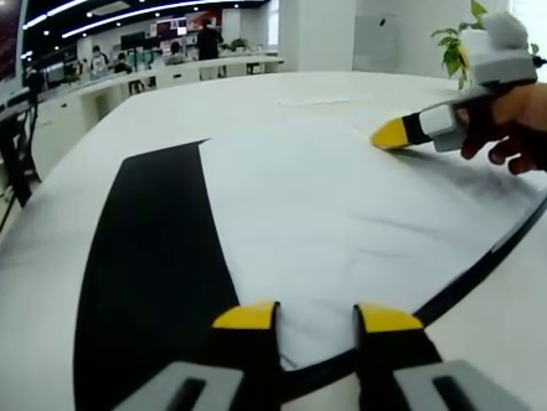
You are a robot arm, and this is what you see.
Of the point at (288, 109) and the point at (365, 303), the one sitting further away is the point at (288, 109).
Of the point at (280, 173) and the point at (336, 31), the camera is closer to the point at (280, 173).
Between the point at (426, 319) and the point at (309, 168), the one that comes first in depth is the point at (426, 319).
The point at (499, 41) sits 125 millimeters from the camera.
